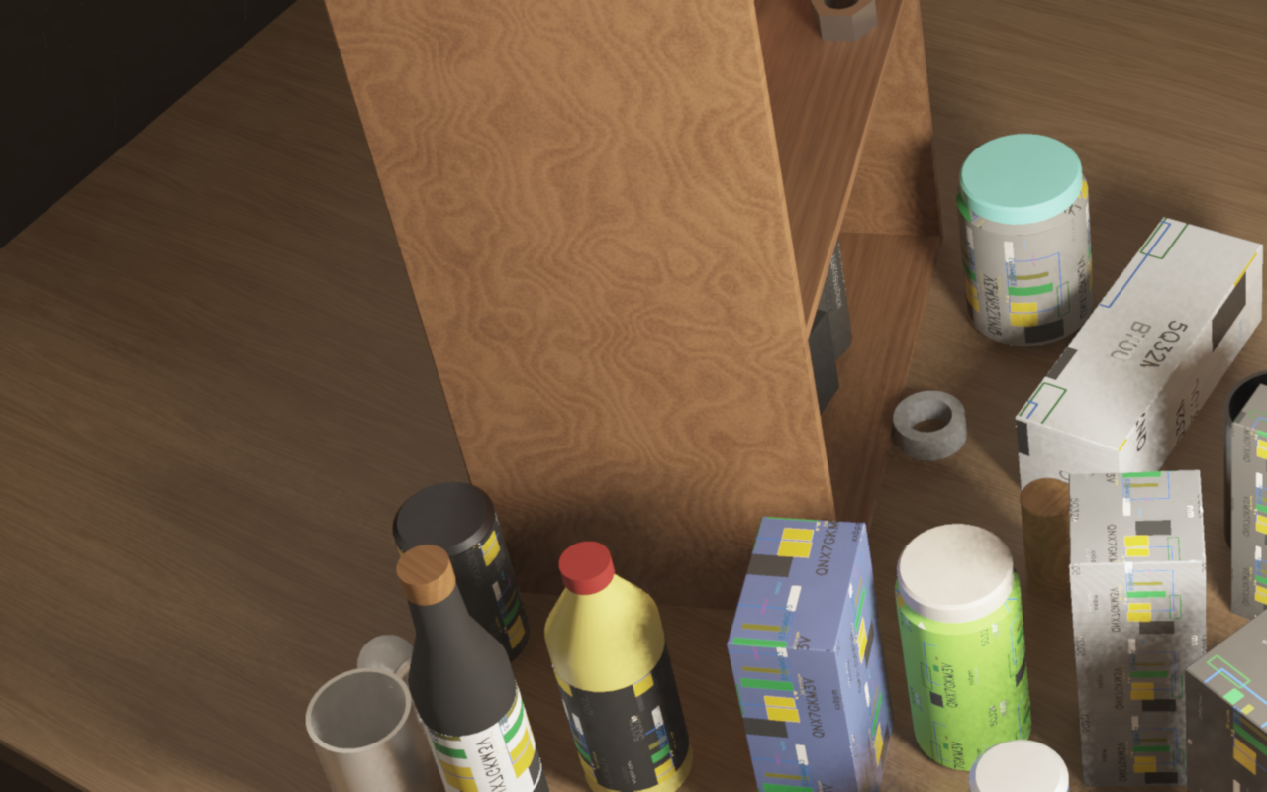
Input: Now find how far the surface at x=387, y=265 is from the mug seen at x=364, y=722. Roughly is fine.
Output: 0.5 m.
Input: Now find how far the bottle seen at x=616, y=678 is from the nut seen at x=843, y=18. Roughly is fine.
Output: 0.5 m.
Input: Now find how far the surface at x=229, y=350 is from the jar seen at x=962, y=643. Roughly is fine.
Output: 0.7 m.
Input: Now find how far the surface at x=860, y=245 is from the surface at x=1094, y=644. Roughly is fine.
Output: 0.5 m.
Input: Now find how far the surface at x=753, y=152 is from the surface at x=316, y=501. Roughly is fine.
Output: 0.6 m.
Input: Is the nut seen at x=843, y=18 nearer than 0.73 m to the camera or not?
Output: Nope.
